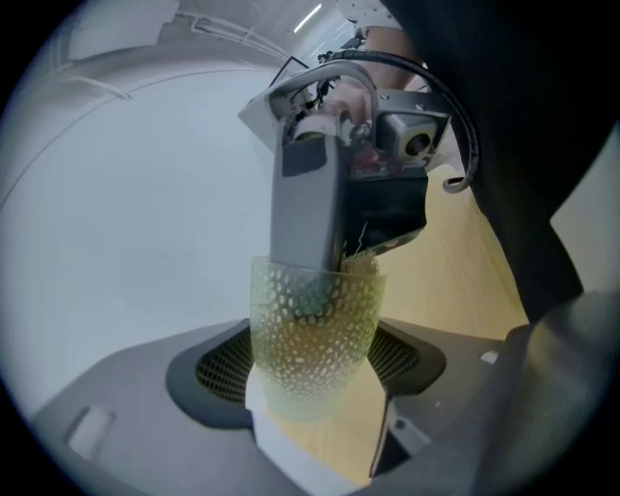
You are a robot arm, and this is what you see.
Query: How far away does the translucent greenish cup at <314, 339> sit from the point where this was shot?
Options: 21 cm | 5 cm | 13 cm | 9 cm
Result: 5 cm
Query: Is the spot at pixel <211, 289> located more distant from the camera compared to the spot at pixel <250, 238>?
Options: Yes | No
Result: No
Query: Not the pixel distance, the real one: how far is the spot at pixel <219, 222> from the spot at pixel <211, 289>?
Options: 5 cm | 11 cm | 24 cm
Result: 24 cm
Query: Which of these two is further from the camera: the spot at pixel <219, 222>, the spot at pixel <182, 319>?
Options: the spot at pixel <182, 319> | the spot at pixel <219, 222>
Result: the spot at pixel <219, 222>
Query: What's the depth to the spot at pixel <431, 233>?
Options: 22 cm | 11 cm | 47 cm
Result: 22 cm
